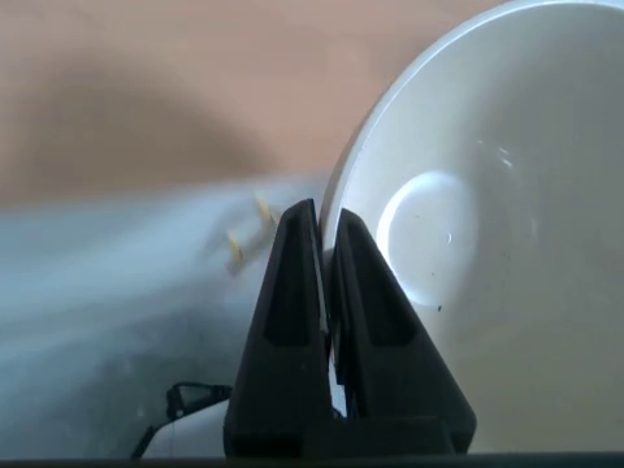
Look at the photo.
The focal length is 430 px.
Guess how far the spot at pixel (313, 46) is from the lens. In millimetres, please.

Looks like 261 mm.

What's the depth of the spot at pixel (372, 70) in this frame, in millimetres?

Its depth is about 279 mm.

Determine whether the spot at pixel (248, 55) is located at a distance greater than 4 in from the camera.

yes

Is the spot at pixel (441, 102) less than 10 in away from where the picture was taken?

yes

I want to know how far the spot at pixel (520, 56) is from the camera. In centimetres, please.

I'd estimate 14.3 cm.

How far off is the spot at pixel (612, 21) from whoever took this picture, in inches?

5.1 in from the camera.

